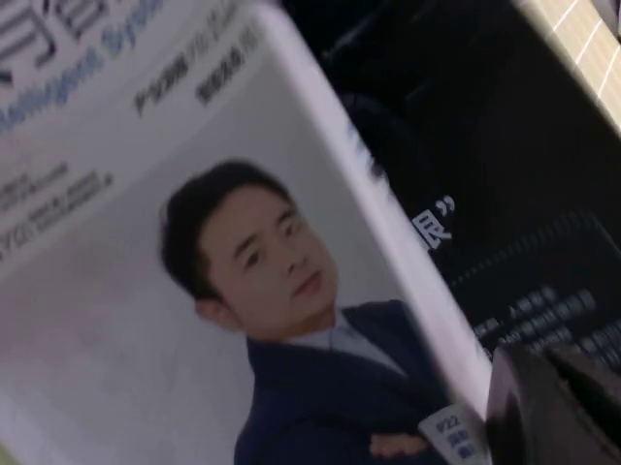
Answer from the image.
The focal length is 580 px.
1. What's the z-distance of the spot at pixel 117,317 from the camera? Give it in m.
The depth is 0.195 m.
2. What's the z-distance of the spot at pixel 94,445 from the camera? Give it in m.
The depth is 0.176 m.
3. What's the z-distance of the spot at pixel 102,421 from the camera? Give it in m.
The depth is 0.180 m.
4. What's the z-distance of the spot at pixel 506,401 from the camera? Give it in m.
The depth is 0.101 m.
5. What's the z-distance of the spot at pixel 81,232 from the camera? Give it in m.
The depth is 0.199 m.
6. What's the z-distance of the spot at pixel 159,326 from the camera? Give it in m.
The depth is 0.202 m.
